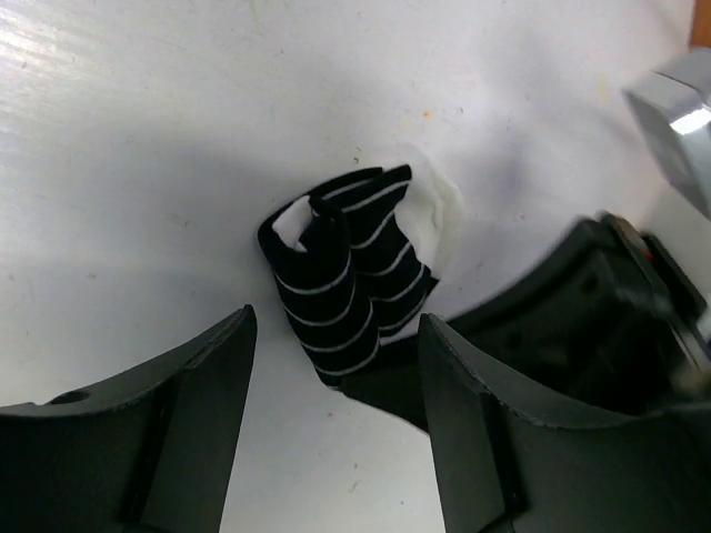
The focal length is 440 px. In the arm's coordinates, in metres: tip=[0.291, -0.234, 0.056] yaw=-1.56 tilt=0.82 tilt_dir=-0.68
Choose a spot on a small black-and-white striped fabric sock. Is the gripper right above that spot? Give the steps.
Small black-and-white striped fabric sock: at (353, 282)
Where the gripper would land: (301, 298)
Error right in the image ≈ 0.023 m
Error up in the image ≈ 0.003 m
Image right, in the arm's axes = (cos(yaw), sin(yaw)) = (cos(-1.56), sin(-1.56)) = (0.011, -1.000)
Image up, in the arm's axes = (-sin(yaw), cos(yaw)) = (1.000, 0.011)
Move = error right × image right + error up × image up = 0.023 × (0.011, -1.000) + 0.003 × (1.000, 0.011) = (0.003, -0.023) m
Target = tip + move = (0.291, -0.234) + (0.003, -0.023) = (0.294, -0.257) m
Length of the move = √(0.003² + (-0.023)²) = 0.023 m
Lined up (within 0.02 m)? 0.023 ≥ 0.02, so no
